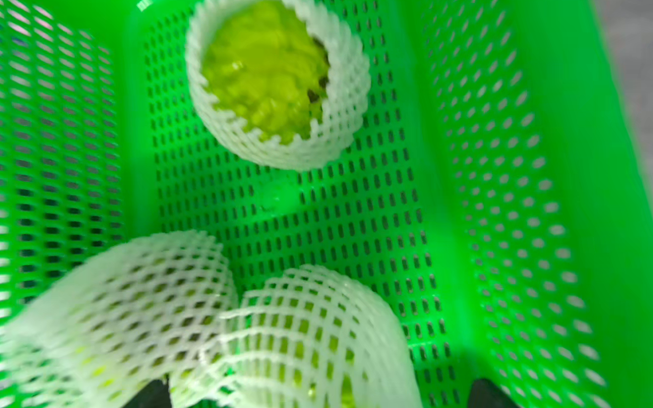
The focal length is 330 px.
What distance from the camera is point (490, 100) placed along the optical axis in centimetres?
14.0

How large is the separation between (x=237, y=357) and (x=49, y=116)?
0.167m

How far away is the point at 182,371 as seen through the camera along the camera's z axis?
0.457 ft

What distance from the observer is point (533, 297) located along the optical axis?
5.27 inches

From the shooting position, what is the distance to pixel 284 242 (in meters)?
0.206

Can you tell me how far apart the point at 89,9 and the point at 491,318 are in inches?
11.83

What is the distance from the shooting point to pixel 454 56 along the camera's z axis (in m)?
0.163

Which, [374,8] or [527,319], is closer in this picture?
[527,319]

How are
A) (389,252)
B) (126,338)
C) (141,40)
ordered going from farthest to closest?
(141,40) > (389,252) > (126,338)

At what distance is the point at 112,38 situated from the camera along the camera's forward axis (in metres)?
0.230

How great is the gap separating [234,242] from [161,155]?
81 millimetres

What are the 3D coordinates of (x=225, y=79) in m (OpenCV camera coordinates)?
(-0.045, -0.051, 0.144)

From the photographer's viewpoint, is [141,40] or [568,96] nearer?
[568,96]

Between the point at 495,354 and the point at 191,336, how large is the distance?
0.489ft

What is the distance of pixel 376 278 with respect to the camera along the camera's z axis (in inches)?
7.64

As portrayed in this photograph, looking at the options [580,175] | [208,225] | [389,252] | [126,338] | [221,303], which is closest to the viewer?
[580,175]

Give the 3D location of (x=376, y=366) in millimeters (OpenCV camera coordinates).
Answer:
(19, 59, 128)

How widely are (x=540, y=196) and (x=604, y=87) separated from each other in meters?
0.036

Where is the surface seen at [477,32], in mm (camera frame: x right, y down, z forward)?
(62, -66, 141)

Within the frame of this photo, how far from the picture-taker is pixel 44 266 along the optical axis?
164 mm

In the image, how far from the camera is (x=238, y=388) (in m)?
0.134

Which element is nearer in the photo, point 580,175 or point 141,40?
point 580,175

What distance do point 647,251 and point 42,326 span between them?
0.201 m
